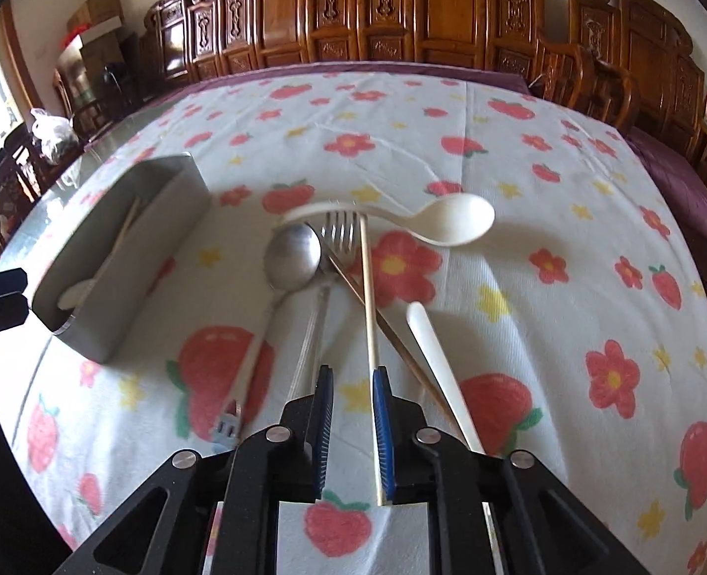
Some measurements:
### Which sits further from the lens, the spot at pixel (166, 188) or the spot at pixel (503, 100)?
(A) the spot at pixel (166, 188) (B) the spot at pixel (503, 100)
(B)

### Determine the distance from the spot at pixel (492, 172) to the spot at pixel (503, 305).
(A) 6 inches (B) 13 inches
(A)

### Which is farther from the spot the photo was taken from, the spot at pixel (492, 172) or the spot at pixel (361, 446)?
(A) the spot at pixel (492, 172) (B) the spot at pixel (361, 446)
(A)

